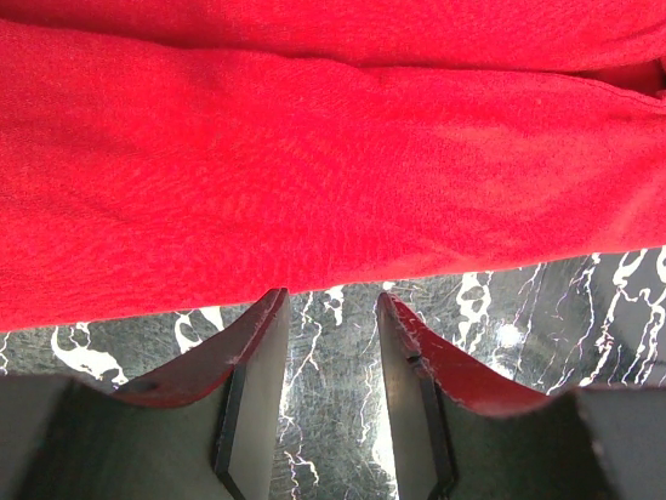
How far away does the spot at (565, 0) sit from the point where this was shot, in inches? I'd say 8.5 in.
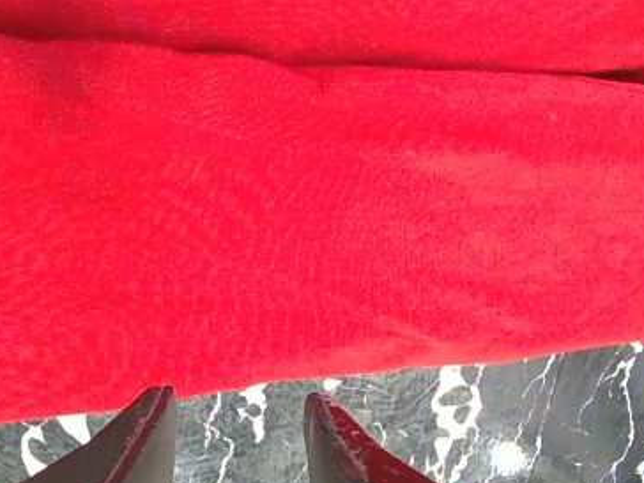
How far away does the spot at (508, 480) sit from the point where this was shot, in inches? I'd say 12.9 in.
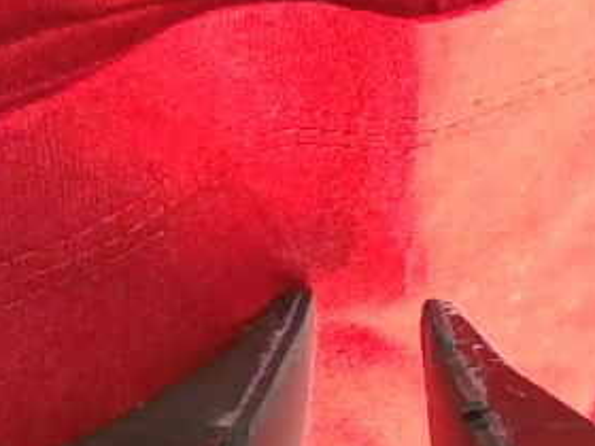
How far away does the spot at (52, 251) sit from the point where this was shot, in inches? I'd say 4.1 in.
